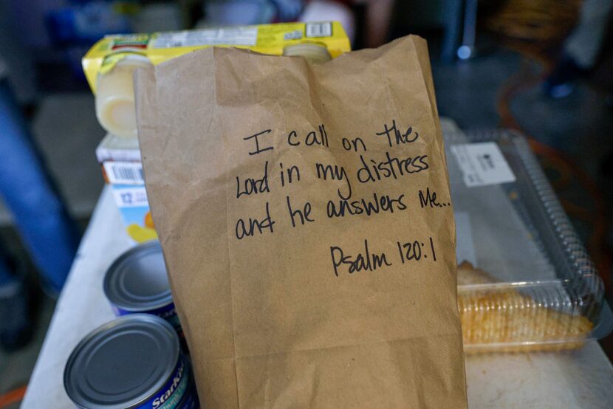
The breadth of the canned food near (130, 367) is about 8 cm.
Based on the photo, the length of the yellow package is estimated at 22 cm.
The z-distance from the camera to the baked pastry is 50 cm.
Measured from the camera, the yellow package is 53 cm away.
